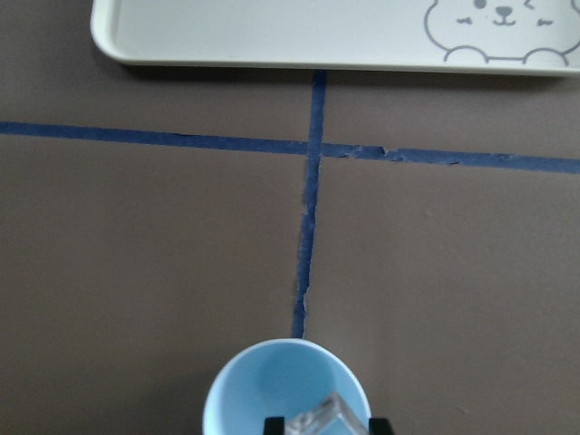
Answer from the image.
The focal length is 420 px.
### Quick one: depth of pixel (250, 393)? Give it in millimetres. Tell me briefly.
252 mm or so.

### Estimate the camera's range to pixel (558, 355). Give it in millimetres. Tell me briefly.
265 mm or so.

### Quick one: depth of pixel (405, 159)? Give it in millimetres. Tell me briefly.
About 292 mm from the camera.

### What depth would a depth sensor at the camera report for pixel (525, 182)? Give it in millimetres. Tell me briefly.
It's roughly 284 mm from the lens.

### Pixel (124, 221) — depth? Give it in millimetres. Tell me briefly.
Depth: 301 mm.

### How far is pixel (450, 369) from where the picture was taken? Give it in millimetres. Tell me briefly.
I'd say 269 mm.

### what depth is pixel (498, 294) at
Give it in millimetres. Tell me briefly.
Maybe 274 mm.

